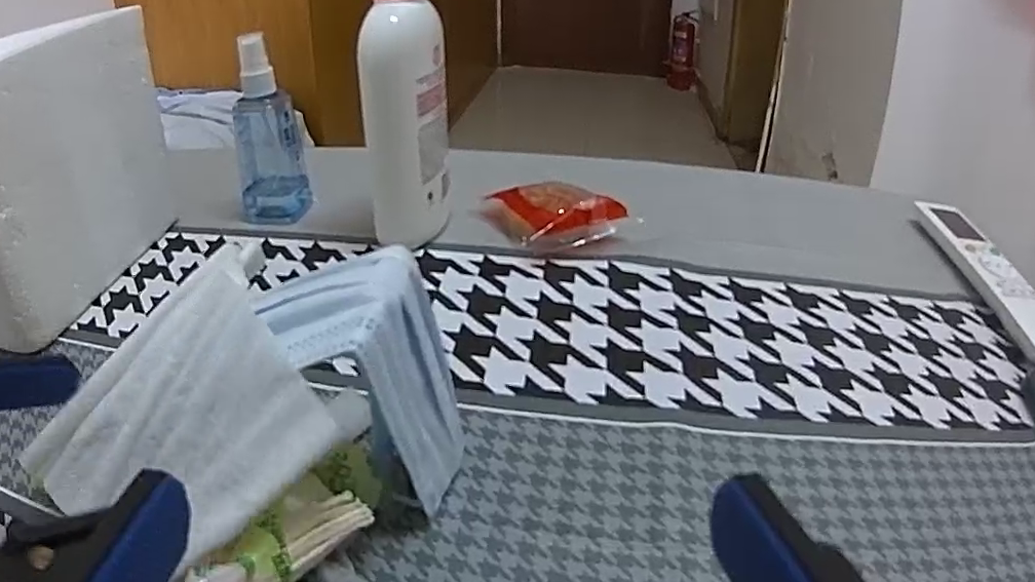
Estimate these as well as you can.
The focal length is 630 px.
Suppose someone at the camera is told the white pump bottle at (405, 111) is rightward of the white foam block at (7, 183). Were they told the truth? yes
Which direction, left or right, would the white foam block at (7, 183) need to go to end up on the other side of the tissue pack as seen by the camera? right
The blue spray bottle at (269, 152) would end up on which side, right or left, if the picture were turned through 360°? left
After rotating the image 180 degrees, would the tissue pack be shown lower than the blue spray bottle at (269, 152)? no
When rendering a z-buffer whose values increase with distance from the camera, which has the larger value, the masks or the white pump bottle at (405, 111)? the white pump bottle
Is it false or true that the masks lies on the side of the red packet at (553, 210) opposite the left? false
